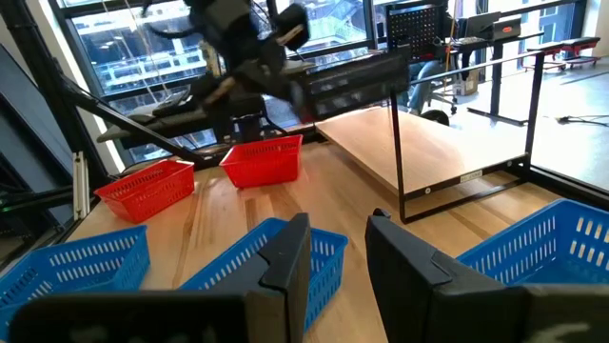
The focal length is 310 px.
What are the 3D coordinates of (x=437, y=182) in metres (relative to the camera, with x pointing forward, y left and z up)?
(0.398, -0.163, -0.013)

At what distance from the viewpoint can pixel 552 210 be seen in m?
0.296

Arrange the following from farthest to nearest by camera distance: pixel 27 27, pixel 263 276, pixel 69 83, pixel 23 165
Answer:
pixel 23 165
pixel 69 83
pixel 27 27
pixel 263 276

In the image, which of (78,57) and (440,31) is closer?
(440,31)

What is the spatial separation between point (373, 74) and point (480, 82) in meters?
4.699

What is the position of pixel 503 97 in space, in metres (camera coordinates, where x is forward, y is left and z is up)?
(3.703, -2.327, 0.899)

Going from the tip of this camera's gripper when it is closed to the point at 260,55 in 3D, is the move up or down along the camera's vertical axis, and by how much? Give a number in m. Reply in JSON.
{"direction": "up", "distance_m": 0.172}

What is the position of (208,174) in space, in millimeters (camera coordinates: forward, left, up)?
(694, 231, -6)

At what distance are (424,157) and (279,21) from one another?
284mm

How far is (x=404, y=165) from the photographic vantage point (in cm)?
45.2

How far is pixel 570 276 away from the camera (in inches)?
11.39

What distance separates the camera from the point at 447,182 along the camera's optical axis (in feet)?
1.320

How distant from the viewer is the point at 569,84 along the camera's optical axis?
12.254 ft

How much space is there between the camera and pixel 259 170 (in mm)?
581

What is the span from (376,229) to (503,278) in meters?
0.263

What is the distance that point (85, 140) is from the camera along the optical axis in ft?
2.140

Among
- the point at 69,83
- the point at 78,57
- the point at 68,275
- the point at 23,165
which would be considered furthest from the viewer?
the point at 78,57

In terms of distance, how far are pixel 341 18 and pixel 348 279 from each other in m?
3.768

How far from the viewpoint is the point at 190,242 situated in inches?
17.93

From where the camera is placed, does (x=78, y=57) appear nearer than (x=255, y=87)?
No

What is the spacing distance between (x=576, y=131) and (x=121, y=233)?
336.6 centimetres

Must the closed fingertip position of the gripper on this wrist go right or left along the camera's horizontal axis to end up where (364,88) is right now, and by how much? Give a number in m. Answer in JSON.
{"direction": "right", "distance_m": 0.047}

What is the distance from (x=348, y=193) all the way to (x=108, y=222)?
0.441 m

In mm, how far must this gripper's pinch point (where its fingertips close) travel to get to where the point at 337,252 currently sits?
194

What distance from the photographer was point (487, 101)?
3.653 meters

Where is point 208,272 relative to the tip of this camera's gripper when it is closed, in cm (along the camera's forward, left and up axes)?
(18.3, 10.8, -7.8)

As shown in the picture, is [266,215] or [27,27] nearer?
[266,215]
